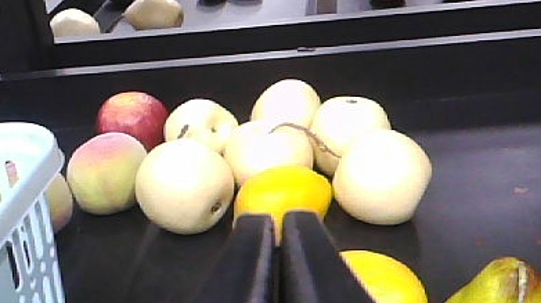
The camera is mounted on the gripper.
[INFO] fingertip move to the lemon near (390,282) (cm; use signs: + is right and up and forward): +7.8, -20.0, +26.3
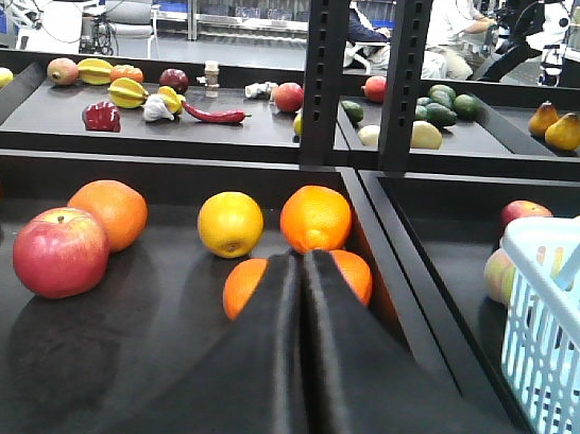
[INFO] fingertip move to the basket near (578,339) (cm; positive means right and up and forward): +18.4, -16.5, +17.3
